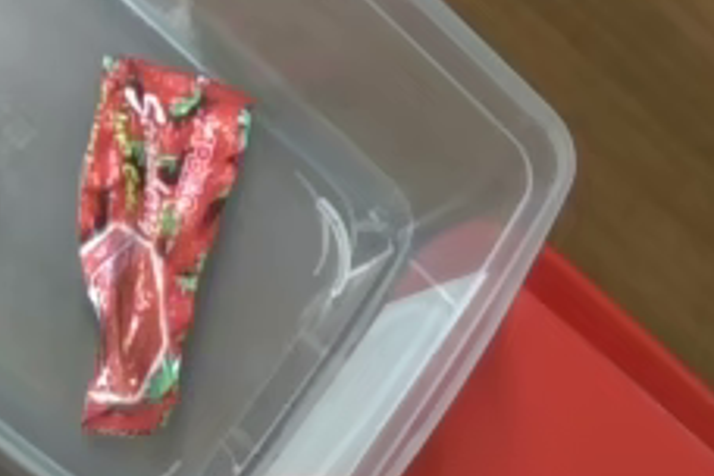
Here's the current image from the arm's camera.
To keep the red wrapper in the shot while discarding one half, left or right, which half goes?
Right

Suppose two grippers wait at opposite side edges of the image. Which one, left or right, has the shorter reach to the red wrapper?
Left

